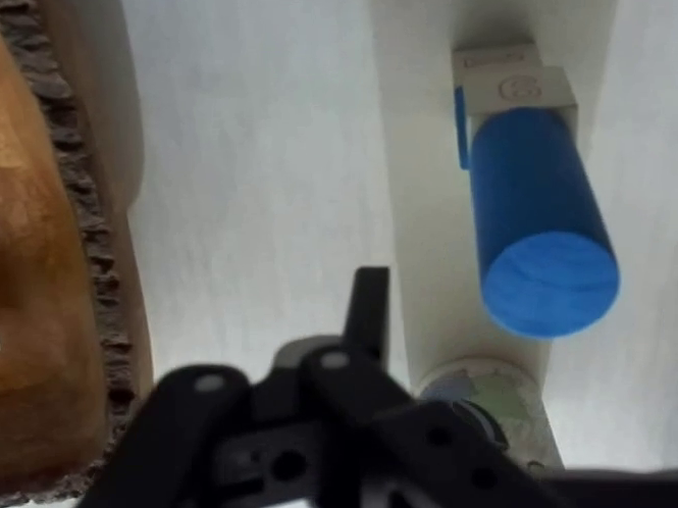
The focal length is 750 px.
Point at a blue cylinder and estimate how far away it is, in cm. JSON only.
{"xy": [551, 275], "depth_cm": 15.7}
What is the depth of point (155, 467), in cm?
9.4
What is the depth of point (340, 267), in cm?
30.4
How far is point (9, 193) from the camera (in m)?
0.269
